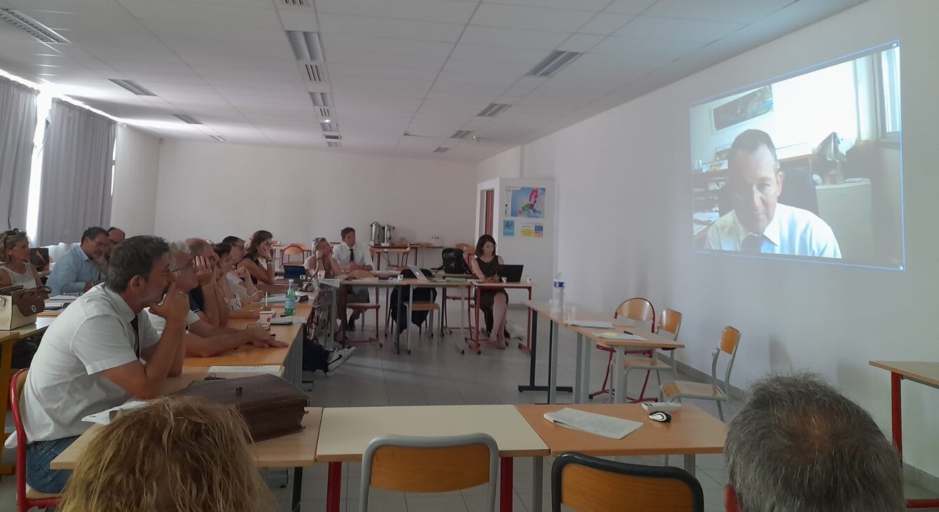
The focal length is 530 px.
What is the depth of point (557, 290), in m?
4.73
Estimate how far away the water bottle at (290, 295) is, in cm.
380.3
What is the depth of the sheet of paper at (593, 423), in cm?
200.0
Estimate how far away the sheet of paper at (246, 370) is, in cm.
238.3
